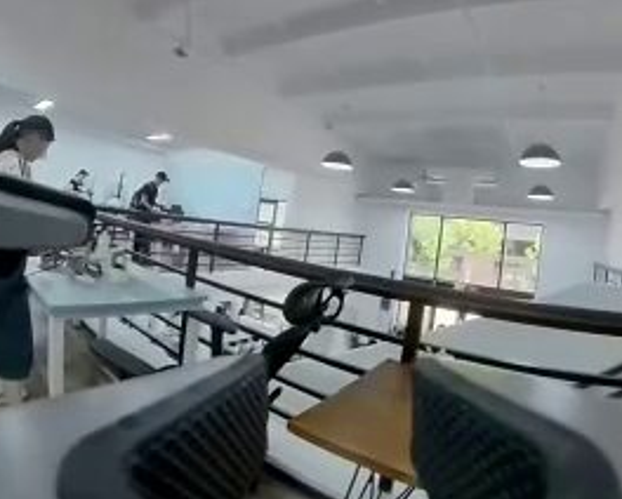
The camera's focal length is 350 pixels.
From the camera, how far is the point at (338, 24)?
3.69 metres
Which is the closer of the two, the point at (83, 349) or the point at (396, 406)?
the point at (396, 406)
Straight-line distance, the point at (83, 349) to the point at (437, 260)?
5.49 metres
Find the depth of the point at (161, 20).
3.88 metres
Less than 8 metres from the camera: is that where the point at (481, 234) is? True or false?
true
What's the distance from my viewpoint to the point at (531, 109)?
4.63 metres
